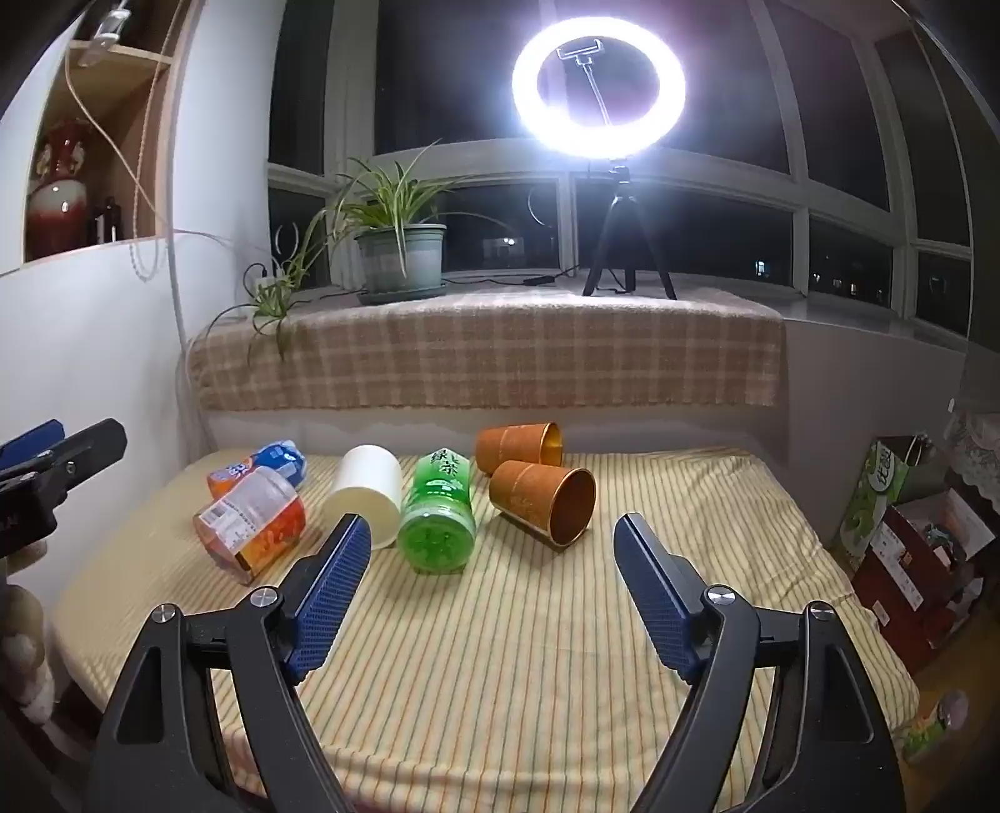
* **the green cup at column 437, row 515 width (real):** 58mm
* **range the white cup at column 369, row 493 to the pink-orange labelled cup at column 252, row 525:** 113mm
* **the blue-orange cup at column 262, row 466 depth:** 325mm
